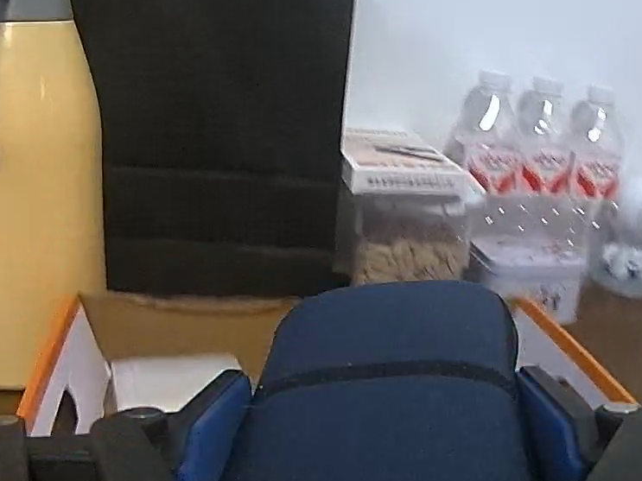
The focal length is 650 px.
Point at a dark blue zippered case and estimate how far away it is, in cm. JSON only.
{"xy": [387, 421], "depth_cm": 12.5}
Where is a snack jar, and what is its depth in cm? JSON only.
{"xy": [408, 239], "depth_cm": 55.8}
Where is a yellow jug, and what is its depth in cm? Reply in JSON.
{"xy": [12, 197], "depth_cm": 35.4}
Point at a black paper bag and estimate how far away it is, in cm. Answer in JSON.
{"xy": [223, 110], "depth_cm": 51.1}
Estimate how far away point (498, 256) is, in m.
0.591
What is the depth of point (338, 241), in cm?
58.5
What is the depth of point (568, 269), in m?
0.595
